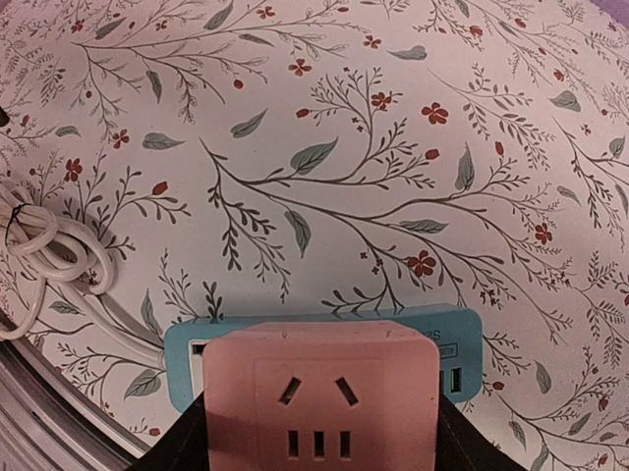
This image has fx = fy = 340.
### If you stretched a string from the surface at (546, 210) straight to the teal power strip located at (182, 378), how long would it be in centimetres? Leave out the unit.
23.8

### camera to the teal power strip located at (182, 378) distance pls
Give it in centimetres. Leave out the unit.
14.7

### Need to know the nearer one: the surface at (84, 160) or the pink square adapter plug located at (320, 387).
pink square adapter plug located at (320, 387)

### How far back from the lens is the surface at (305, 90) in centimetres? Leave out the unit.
20.0

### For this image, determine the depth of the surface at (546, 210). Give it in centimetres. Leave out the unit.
18.4

